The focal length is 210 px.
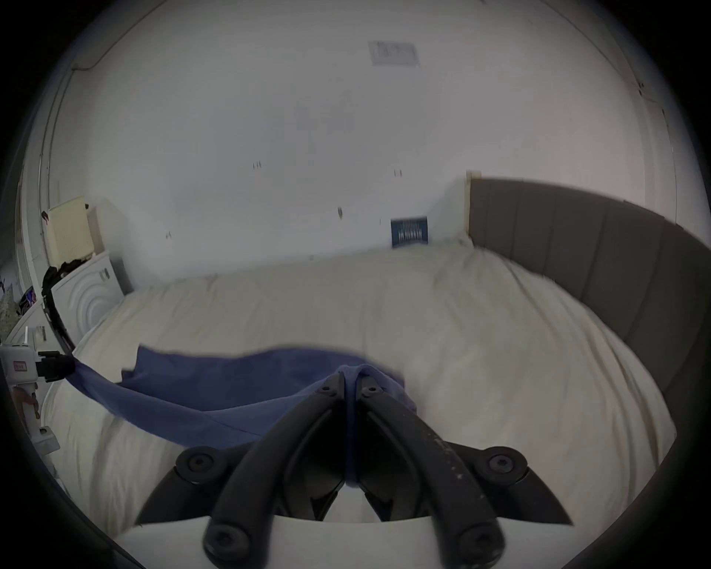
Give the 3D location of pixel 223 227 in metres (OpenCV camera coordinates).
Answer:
(-0.649, -0.284, 0.875)

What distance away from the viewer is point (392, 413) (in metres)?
0.07

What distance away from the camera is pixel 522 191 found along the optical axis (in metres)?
0.47

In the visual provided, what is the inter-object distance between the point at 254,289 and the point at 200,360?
351mm

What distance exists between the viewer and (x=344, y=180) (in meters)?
0.83

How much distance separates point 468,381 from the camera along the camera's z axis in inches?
10.64

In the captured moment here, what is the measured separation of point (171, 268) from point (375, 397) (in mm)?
1408

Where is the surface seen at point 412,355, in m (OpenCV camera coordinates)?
(0.098, 0.122, 0.341)

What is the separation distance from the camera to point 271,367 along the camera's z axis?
1.103ft

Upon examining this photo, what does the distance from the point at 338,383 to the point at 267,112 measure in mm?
1049

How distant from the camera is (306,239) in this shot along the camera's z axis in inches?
36.90

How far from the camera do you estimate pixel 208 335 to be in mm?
451

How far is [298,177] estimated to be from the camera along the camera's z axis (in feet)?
2.67

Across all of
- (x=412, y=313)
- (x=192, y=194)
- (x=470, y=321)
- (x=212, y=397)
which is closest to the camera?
(x=212, y=397)

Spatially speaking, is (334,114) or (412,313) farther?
(334,114)

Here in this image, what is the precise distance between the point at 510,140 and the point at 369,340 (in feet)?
4.00

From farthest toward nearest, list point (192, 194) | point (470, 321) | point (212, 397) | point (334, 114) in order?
point (192, 194), point (334, 114), point (470, 321), point (212, 397)

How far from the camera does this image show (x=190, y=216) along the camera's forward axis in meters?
0.83

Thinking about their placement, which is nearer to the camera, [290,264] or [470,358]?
[470,358]

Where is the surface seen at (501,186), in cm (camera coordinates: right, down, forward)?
(50.6, -34.1, 56.2)

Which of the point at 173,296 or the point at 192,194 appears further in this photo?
the point at 192,194

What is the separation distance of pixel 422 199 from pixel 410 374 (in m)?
0.81

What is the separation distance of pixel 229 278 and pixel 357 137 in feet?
2.68
